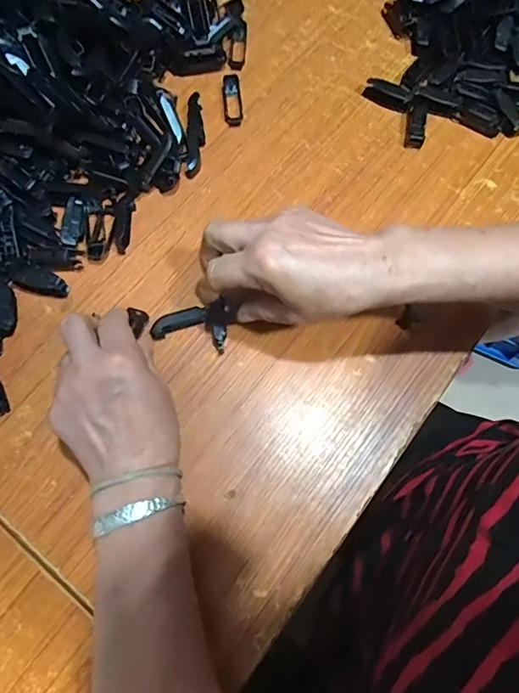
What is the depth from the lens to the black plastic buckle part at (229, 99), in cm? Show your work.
Edge pixels: (230, 74), (234, 126)
Physical size across the view ≈ 5.4 cm
Size in pixels = √((234 - 230)² + (126 - 74)²) = 52 px
Focal length ≈ 470 px
Depth = focal length · physical size / size in pixels = 470 · 5.4 / 52 = 48.8 cm
